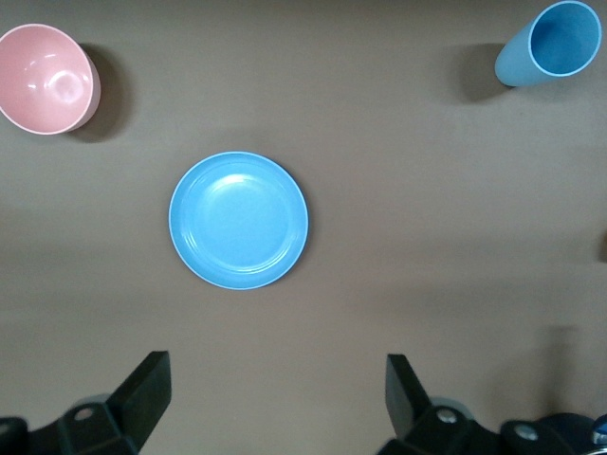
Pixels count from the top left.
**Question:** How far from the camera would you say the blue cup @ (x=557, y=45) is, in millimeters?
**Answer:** 458 millimeters

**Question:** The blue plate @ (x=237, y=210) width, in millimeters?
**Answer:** 198 millimeters

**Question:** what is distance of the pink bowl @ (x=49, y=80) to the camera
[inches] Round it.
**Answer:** 20 inches

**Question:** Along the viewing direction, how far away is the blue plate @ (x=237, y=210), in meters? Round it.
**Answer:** 0.53 meters

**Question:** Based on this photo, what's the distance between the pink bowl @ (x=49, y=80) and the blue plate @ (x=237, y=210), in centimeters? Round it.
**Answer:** 31 centimeters

